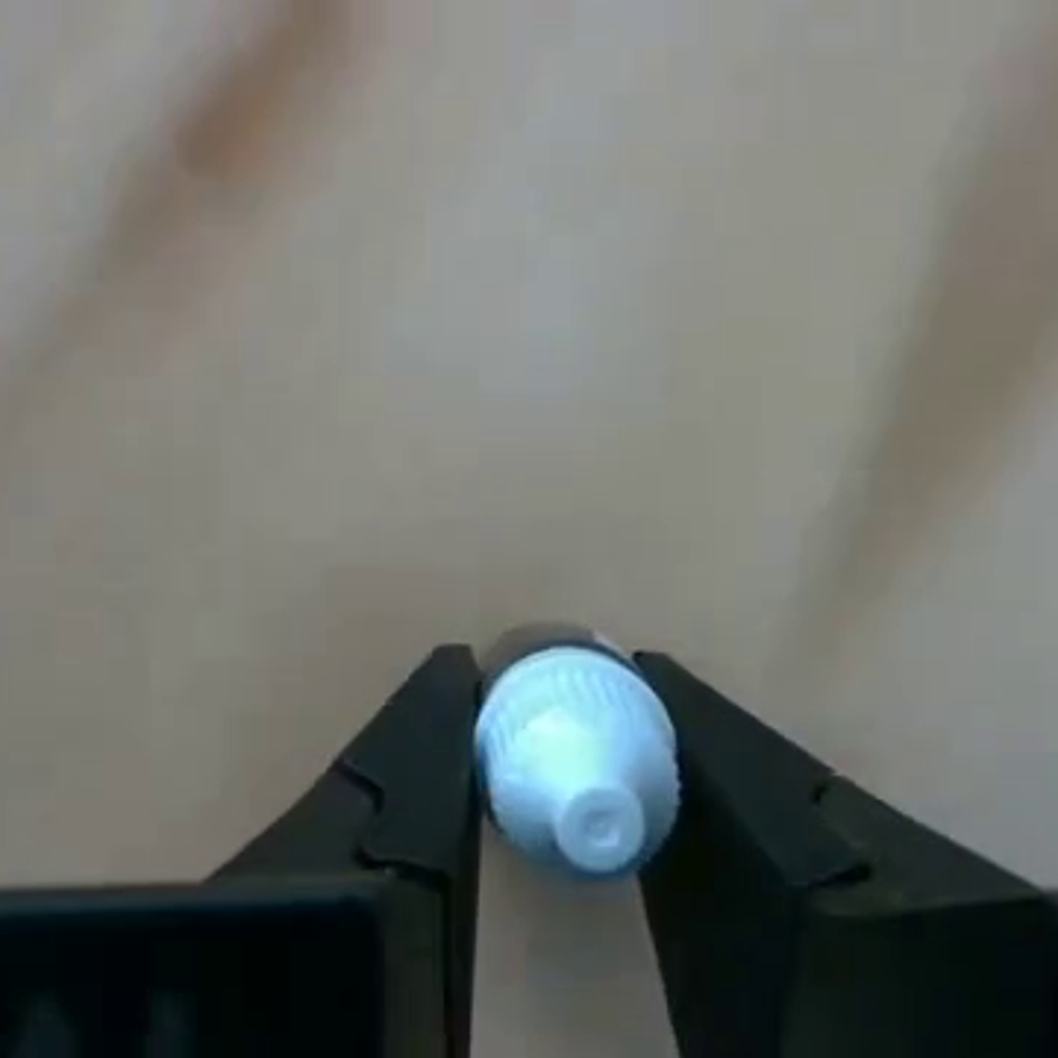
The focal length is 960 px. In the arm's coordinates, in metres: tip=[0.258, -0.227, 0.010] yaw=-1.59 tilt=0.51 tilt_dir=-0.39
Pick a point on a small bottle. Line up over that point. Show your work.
Small bottle: at (574, 736)
Where the gripper would land: (561, 701)
Error right in the image ≈ -0.009 m
Error up in the image ≈ -0.001 m
Image right, in the arm's axes = (cos(yaw), sin(yaw)) = (cos(-1.59), sin(-1.59)) = (-0.019, -1.000)
Image up, in the arm's axes = (-sin(yaw), cos(yaw)) = (1.000, -0.019)
Move = error right * image right + error up * image up = -0.009 * (-0.019, -1.000) + (-0.001) * (1.000, -0.019) = (-0.001, 0.009) m
Goal = tip + move = (0.258, -0.227) + (-0.001, 0.009) = (0.257, -0.218) m
Distance to move = sqrt((-0.001)^2 + 0.009^2) = 0.009 m
Already lined up (within 0.02 m)? 0.009 < 0.02, so yes
